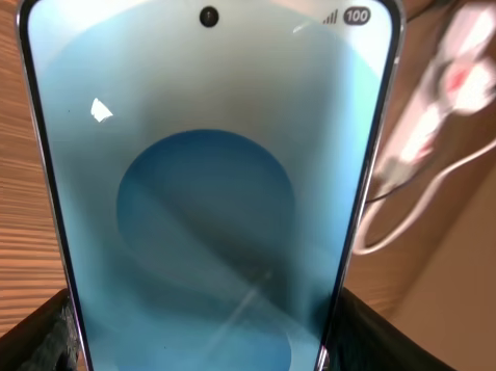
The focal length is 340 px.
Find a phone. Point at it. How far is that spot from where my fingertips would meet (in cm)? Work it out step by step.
Where the fingertips would meet: pixel (200, 307), depth ≈ 9.5 cm
Phone: pixel (208, 99), depth ≈ 6.6 cm
Forward = object depth - fingertip depth = 6.6 - 9.5 = -2.9 cm
Right of the fingertips ≈ 0.2 cm
Down from the fingertips ≈ -5.1 cm
Total distance = sqrt(forward^2 + right^2 + down^2) = sqrt((-2.9)^2 + 0.2^2 + (-5.1)^2) = 5.9 cm
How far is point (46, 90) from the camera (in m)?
0.07
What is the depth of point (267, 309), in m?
0.09
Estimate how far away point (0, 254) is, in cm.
21.7
